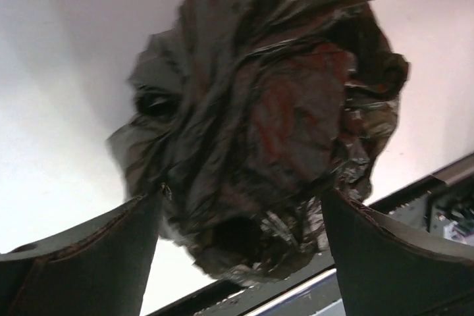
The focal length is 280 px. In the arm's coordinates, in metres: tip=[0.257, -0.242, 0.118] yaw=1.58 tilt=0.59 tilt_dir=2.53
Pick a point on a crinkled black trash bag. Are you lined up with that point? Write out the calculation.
Crinkled black trash bag: at (267, 82)
Where the gripper would land: (238, 187)
Offset right in the image ≈ 0.022 m
Offset up in the image ≈ 0.053 m
Image right, in the arm's axes = (cos(yaw), sin(yaw)) = (cos(1.58), sin(1.58)) = (-0.009, 1.000)
Image up, in the arm's axes = (-sin(yaw), cos(yaw)) = (-1.000, -0.009)
Move = offset right · image right + offset up · image up = 0.022 · (-0.009, 1.000) + 0.053 · (-1.000, -0.009) = (-0.053, 0.022) m
New position = tip + move = (0.257, -0.242) + (-0.053, 0.022) = (0.204, -0.220) m
Length of the move = √((-0.053)² + 0.022²) = 0.057 m
Lined up (within 0.02 m)? 0.057 ≥ 0.02, so no
